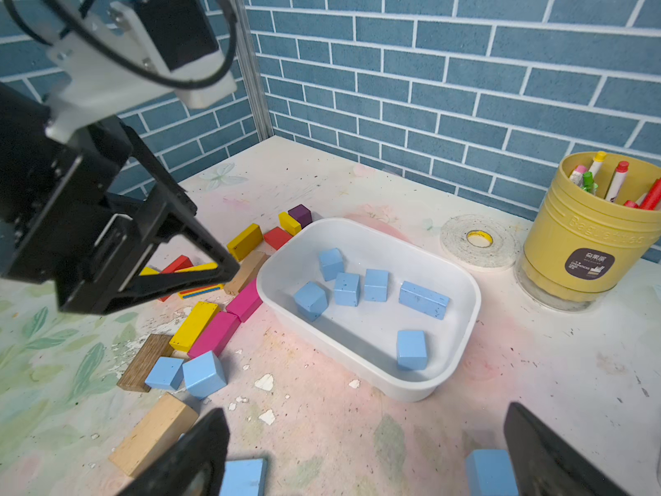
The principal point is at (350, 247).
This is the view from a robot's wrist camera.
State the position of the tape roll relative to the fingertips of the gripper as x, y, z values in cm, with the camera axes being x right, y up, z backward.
19.7, 7.4, -37.1

